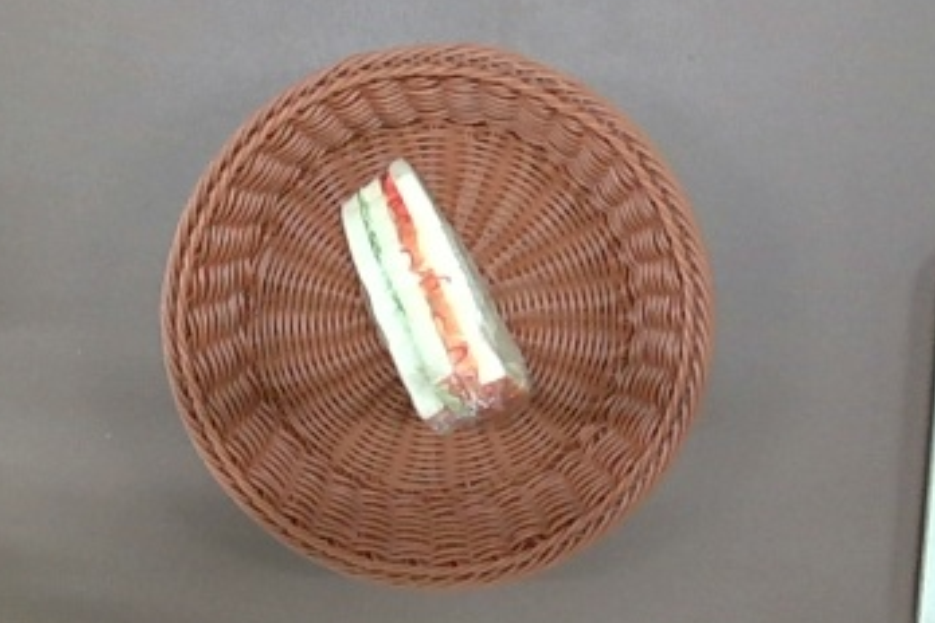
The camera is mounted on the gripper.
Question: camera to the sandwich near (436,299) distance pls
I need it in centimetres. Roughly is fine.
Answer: 51 centimetres.

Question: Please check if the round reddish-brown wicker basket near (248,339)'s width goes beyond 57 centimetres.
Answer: No.

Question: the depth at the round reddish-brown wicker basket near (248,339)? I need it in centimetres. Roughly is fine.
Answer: Its depth is about 60 centimetres.

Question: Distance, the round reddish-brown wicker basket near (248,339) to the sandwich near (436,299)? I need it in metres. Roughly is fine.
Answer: roughly 0.14 metres

